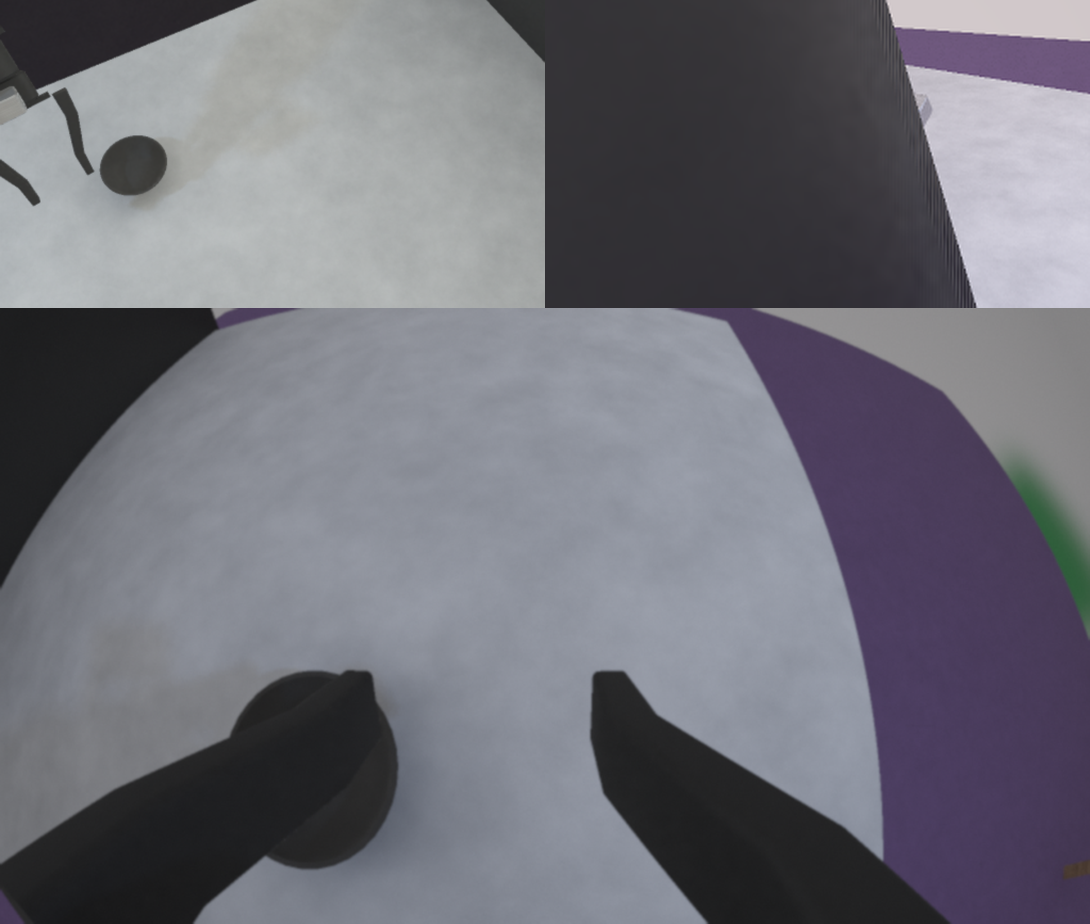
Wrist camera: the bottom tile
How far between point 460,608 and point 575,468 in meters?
0.137

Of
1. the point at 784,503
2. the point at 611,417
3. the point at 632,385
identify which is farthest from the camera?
the point at 632,385

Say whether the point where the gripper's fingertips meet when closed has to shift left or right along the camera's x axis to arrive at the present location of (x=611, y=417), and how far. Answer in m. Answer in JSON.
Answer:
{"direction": "right", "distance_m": 0.074}

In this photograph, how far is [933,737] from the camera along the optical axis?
1.108 m

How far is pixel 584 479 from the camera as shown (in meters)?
0.292

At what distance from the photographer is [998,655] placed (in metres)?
1.289

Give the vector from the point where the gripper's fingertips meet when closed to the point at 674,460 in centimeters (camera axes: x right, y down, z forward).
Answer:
(11.8, -14.7, 19.0)

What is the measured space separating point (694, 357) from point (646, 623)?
37.3 centimetres

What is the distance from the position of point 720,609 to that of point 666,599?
0.034m

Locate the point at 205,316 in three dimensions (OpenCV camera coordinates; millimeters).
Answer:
(-651, -575, 490)

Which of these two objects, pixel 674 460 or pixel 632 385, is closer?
pixel 674 460

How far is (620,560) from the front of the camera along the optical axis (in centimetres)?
25.6

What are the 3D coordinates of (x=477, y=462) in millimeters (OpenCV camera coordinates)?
(-49, -112, 298)

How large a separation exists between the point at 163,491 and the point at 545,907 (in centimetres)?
46.8

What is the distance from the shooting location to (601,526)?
0.884ft

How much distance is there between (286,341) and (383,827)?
0.640 metres

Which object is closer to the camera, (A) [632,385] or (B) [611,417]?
(B) [611,417]

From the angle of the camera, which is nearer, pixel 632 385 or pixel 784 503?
pixel 784 503

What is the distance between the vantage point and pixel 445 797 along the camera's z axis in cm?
18.4

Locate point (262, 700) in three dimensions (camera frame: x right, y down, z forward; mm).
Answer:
(-139, 41, 177)

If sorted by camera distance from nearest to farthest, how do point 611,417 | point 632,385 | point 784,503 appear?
point 784,503 < point 611,417 < point 632,385

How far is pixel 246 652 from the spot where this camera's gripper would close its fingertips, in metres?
0.188

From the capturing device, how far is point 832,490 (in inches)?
68.23

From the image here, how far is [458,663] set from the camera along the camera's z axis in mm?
219

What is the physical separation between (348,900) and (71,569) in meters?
0.440

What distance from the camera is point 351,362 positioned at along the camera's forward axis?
0.391 metres
